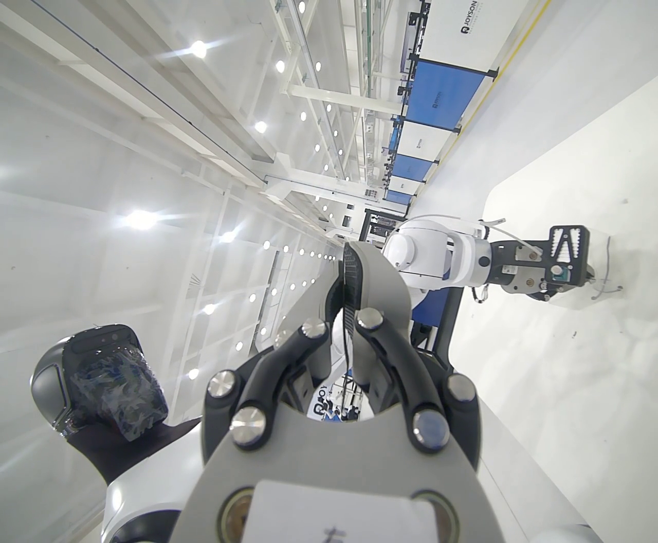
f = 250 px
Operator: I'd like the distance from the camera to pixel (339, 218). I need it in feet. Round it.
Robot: Roughly 20 feet.
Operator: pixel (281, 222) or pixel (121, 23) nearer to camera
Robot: Pixel (121, 23).
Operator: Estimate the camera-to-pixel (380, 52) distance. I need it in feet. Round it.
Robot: Roughly 15 feet.
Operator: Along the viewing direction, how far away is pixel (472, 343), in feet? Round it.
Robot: Roughly 2 feet.
